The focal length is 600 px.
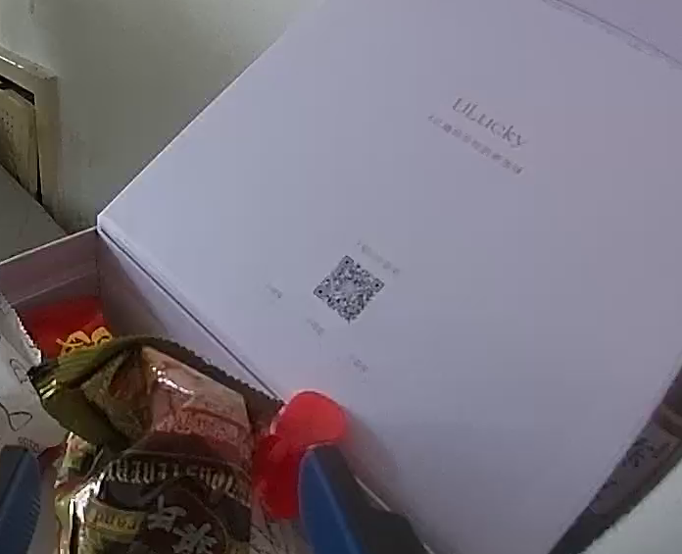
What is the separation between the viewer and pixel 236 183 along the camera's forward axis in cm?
24.6

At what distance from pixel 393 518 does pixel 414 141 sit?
17.1 centimetres

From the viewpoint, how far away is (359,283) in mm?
217

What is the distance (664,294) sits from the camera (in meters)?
0.196

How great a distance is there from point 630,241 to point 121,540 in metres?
0.193

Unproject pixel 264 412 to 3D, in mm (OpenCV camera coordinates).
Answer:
(-24, 44, 191)

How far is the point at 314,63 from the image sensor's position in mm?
267

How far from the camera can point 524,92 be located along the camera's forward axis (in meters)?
0.241

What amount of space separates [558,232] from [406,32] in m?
0.118

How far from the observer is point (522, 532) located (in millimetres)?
174

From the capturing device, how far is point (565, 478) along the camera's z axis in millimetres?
178

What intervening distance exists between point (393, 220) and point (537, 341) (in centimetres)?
7.0

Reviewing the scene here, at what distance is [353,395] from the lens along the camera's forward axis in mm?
202

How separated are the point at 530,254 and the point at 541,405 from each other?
53 mm

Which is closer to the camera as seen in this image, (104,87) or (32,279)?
(32,279)

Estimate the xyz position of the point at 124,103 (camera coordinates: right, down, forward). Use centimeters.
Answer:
(-23.9, -20.2, 64.0)

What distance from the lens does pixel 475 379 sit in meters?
0.197

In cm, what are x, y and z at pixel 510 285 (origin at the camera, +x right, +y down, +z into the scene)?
(6.0, 0.3, 20.8)

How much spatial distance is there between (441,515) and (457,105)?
15.7 cm

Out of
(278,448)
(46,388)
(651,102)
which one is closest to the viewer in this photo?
(46,388)

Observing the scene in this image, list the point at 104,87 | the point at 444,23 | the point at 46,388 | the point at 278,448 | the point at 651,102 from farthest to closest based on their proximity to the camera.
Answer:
the point at 104,87
the point at 444,23
the point at 651,102
the point at 278,448
the point at 46,388

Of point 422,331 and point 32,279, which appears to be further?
point 32,279
